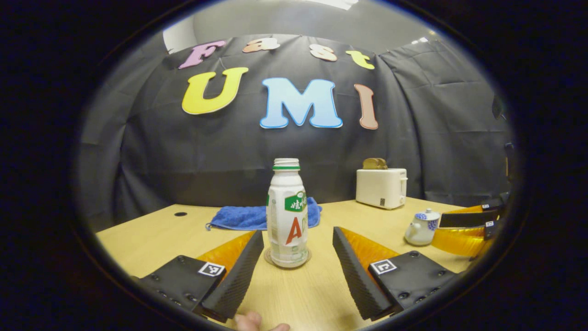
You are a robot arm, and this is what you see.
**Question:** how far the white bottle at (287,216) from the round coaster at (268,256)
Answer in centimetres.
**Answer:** 13.5 cm

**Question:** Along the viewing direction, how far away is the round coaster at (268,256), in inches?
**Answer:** 9.1 in

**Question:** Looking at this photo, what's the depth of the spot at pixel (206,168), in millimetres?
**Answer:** 554 mm

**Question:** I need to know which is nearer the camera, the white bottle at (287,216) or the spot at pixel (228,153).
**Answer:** The white bottle at (287,216)

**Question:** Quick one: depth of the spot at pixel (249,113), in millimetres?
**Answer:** 582 mm

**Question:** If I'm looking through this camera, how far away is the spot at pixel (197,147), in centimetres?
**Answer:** 54.9 cm

